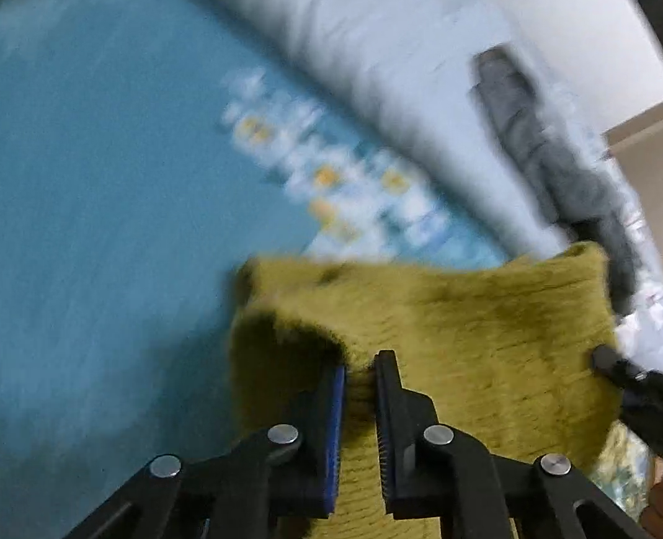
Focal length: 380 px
<question>Tell me the distance from the viewpoint to the point at x=135, y=411.
Options: 56.6 cm | 15.5 cm | 29.6 cm | 8.1 cm</question>
<answer>15.5 cm</answer>
<question>I want to know how far the point at x=237, y=41 is from the camera.
Options: 136.8 cm | 27.1 cm | 46.5 cm | 79.8 cm</question>
<answer>27.1 cm</answer>
<question>depth of the point at x=658, y=191
Options: 155.4 cm | 71.7 cm</question>
<answer>155.4 cm</answer>
<question>Guess how far the point at x=506, y=410 is from the lens.
Options: 1.7 cm | 3.6 cm | 7.6 cm | 16.0 cm</question>
<answer>16.0 cm</answer>
<question>What's the distance from my viewpoint to the point at x=292, y=49?
Options: 48.9 cm | 142.5 cm | 83.4 cm | 28.6 cm</question>
<answer>28.6 cm</answer>
<question>Checking: how far is the point at x=76, y=169 from my camera right now?
Options: 16.9 cm | 5.6 cm | 9.7 cm</question>
<answer>16.9 cm</answer>
